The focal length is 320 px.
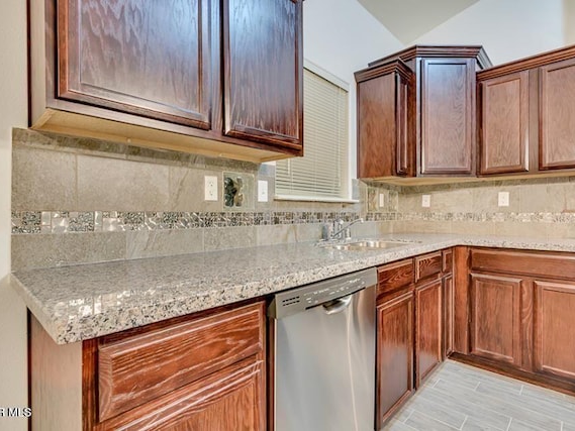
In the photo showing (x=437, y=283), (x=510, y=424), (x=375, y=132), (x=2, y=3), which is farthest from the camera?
(x=375, y=132)

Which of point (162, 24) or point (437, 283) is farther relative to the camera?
point (437, 283)

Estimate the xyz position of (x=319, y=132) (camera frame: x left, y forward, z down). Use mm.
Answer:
(-233, 2347, -598)

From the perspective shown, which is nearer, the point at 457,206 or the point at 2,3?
the point at 2,3

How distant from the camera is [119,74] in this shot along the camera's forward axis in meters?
0.97

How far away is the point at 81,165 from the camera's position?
1168 mm

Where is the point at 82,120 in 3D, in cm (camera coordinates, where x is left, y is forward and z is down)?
(64, 100, -29)

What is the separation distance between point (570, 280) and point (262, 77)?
6.89 feet

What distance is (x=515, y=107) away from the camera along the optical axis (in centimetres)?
238

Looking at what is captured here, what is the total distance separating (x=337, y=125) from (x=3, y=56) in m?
1.97

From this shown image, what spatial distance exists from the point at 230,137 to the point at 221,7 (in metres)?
0.48

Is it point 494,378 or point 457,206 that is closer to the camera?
point 494,378

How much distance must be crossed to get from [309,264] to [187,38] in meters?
0.90

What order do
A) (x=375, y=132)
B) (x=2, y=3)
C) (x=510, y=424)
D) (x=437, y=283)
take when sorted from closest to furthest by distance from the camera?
(x=2, y=3)
(x=510, y=424)
(x=437, y=283)
(x=375, y=132)

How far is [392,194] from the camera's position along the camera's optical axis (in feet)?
10.1

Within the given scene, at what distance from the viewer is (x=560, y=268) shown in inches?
76.8

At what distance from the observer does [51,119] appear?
99 cm

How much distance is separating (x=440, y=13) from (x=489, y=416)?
10.4 feet

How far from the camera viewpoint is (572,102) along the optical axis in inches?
85.7

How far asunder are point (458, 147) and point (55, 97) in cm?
257

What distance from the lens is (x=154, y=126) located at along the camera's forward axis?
106 cm

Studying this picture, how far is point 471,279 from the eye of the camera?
2.27m

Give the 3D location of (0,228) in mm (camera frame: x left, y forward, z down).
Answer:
(904, 1017, 42)
